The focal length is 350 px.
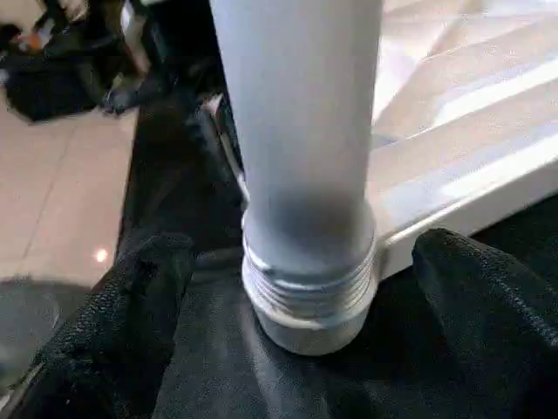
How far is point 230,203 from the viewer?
258 millimetres

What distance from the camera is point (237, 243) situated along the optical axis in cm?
23.3

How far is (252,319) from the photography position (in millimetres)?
198

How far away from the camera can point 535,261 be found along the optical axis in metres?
0.213

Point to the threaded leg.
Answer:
[300, 131]
